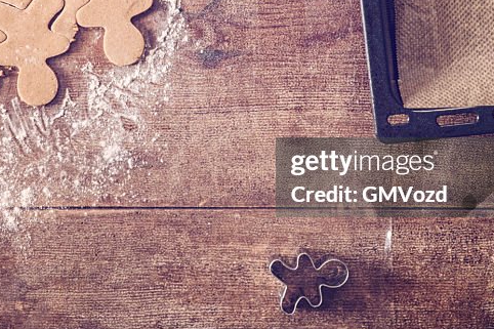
Say the depth of the metal cookie cutter at (x=306, y=280). Measure in centimetres. Answer in a sentence.
The metal cookie cutter at (x=306, y=280) appears at a camera distance of 56.6 cm.
How much distance separates the camera from the point at (x=187, y=63), in centimetres? Answer in a sentence.
The point at (x=187, y=63) sits 56.6 cm from the camera.
Quick one: depth of the point at (x=327, y=229), in centimetres? Answer in a sentence.
The depth of the point at (x=327, y=229) is 56.5 cm.
Find the real distance, not the image one, between the metal cookie cutter at (x=306, y=280) and the point at (x=327, y=229). Measure in centimetres. Answer in a sentence.
The metal cookie cutter at (x=306, y=280) and the point at (x=327, y=229) sit about 4.3 cm from each other.
